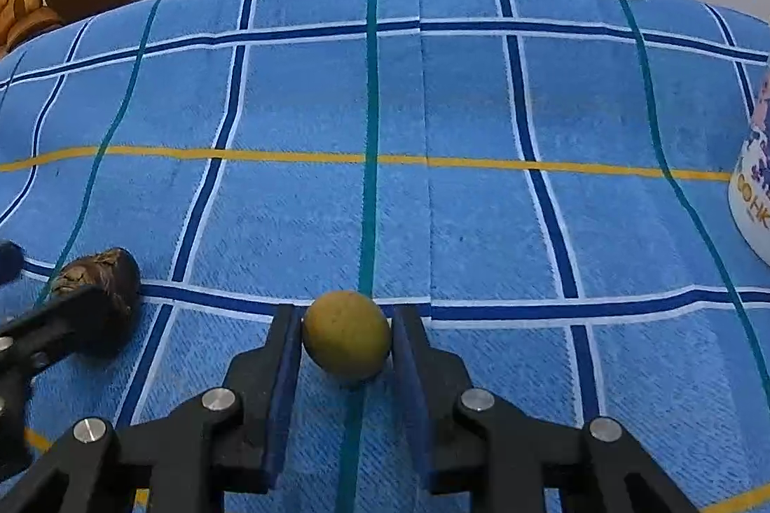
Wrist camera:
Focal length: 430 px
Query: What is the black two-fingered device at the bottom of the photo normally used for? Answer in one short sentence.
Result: It is normally used for gripping and picking up objects.
Query: Width across the small round yellow-brown fruit at [347, 334], please. Answer in mm.
Result: 28 mm
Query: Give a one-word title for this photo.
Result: Grasping
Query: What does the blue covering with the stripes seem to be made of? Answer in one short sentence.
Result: It seems to be made of woven fabric.
